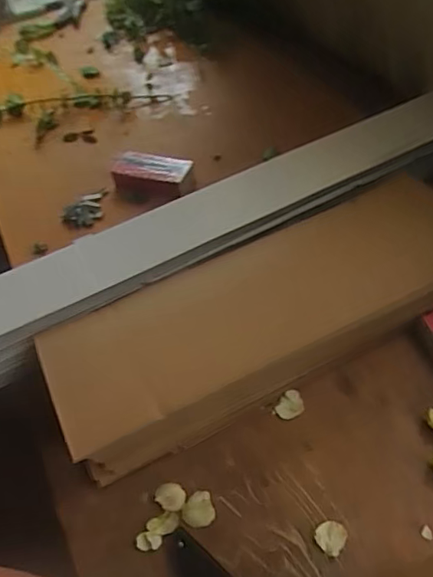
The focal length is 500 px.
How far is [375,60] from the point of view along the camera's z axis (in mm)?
1314

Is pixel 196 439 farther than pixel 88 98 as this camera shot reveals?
No

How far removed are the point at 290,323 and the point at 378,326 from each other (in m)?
0.13

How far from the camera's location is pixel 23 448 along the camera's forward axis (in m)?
1.91

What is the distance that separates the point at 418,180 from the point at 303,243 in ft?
0.94

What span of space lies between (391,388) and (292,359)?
0.15 m

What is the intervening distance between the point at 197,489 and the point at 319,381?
0.22 m

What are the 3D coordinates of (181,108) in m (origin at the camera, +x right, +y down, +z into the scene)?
(-0.075, -0.405, 1.171)

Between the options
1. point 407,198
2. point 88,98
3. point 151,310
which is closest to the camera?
point 151,310

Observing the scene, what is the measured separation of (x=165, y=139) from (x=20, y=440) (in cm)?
132.3

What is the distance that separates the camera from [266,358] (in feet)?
2.08

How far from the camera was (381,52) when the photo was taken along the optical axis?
4.286ft

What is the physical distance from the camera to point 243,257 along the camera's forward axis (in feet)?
2.48

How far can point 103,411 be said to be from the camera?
62.5 centimetres

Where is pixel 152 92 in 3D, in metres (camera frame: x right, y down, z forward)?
(-0.143, -0.453, 1.212)

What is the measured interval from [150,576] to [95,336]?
31.0 centimetres

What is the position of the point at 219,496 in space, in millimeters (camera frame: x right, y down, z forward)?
(5, 260, 609)

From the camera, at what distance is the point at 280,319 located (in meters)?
0.67

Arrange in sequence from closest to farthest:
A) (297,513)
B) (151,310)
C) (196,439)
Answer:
1. (297,513)
2. (196,439)
3. (151,310)

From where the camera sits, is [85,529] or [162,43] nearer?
[85,529]

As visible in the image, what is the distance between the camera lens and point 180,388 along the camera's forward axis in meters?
0.63

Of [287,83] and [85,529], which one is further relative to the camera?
[287,83]

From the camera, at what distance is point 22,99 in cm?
116.8
